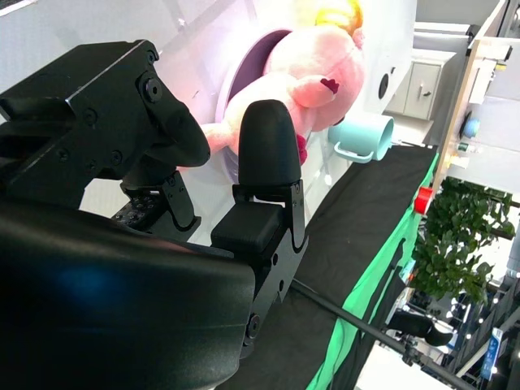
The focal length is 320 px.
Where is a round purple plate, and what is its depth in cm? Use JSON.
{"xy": [243, 74], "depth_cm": 34.3}
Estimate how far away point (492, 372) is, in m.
4.093
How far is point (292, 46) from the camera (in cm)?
30.7
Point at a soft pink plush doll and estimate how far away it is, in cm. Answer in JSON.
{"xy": [314, 77], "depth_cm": 27.1}
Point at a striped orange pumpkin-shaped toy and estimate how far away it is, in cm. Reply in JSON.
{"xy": [338, 12], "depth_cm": 40.3}
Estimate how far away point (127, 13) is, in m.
0.232
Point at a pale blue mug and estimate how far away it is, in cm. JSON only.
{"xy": [366, 134], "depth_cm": 52.3}
